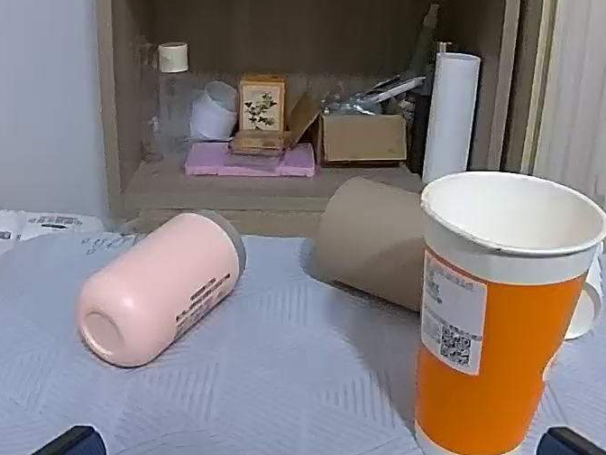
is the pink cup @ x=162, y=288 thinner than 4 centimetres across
No.
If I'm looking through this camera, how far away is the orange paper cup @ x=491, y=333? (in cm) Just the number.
27.7
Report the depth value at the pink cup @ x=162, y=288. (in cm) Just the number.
37.8
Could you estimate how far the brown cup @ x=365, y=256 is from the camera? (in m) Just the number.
0.442
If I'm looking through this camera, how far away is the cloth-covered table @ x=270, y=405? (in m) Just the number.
0.366
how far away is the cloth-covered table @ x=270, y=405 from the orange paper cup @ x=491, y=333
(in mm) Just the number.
141
